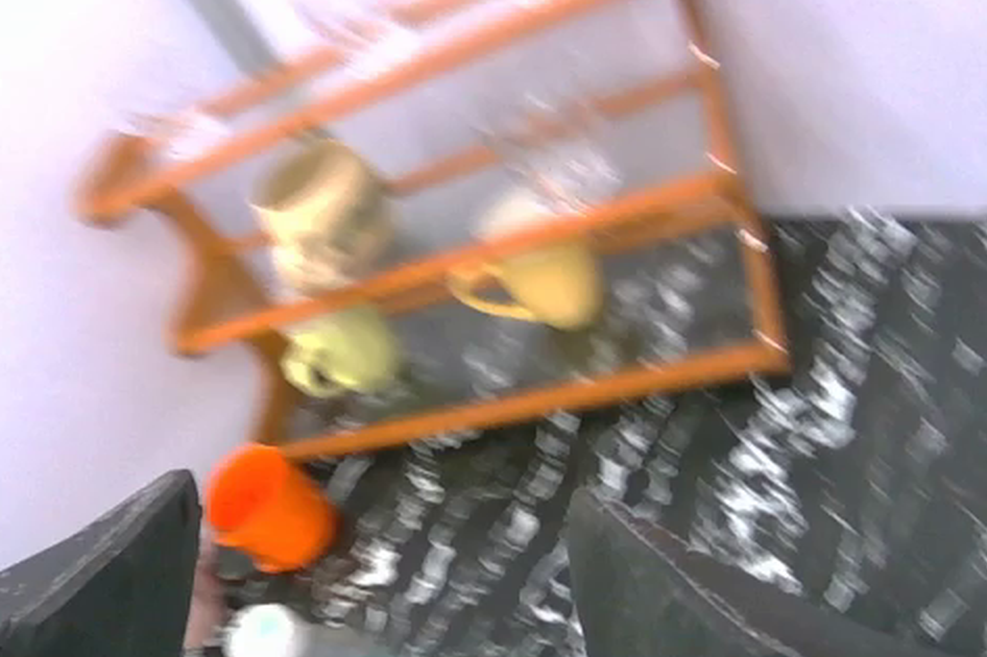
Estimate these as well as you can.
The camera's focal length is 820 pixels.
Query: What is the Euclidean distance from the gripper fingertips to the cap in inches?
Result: It measures 10.8 inches.
